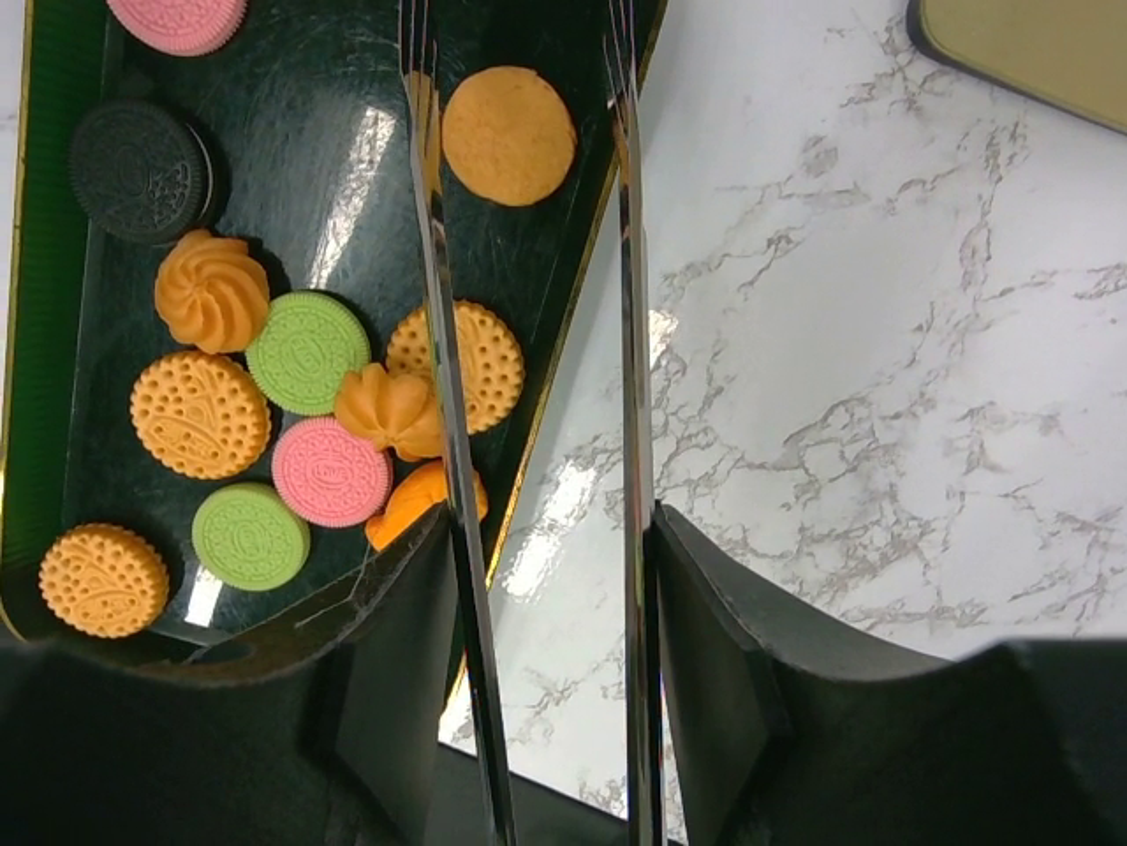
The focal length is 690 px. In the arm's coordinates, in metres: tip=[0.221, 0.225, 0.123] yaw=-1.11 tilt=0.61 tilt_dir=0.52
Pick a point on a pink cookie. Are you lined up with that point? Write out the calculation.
Pink cookie: pixel (330, 474)
Spot straight below the gripper: (565, 402)
Error right in the image ≈ -0.088 m
Error up in the image ≈ -0.026 m
Image right, in the arm's axes = (cos(yaw), sin(yaw)) = (cos(-1.11), sin(-1.11)) = (0.445, -0.896)
Image up, in the arm's axes = (-sin(yaw), cos(yaw)) = (0.896, 0.445)
Move = error right × image right + error up × image up = -0.088 × (0.445, -0.896) + (-0.026) × (0.896, 0.445) = (-0.062, 0.067) m
Target = tip + move = (0.221, 0.225) + (-0.062, 0.067) = (0.159, 0.292) m
Length of the move = √((-0.062)² + 0.067²) = 0.091 m
Lined up (within 0.02 m)? 0.091 ≥ 0.02, so no
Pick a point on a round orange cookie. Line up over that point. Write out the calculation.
Round orange cookie: pixel (506, 122)
Spot straight below the gripper: (565, 402)
Error right in the image ≈ -0.018 m
Error up in the image ≈ 0.095 m
Image right, in the arm's axes = (cos(yaw), sin(yaw)) = (cos(-1.11), sin(-1.11)) = (0.445, -0.896)
Image up, in the arm's axes = (-sin(yaw), cos(yaw)) = (0.896, 0.445)
Move = error right × image right + error up × image up = -0.018 × (0.445, -0.896) + 0.095 × (0.896, 0.445) = (0.077, 0.058) m
Target = tip + move = (0.221, 0.225) + (0.077, 0.058) = (0.298, 0.283) m
Length of the move = √(0.077² + 0.058²) = 0.096 m
Lined up to begin with (within 0.02 m)? 0.096 ≥ 0.02, so no
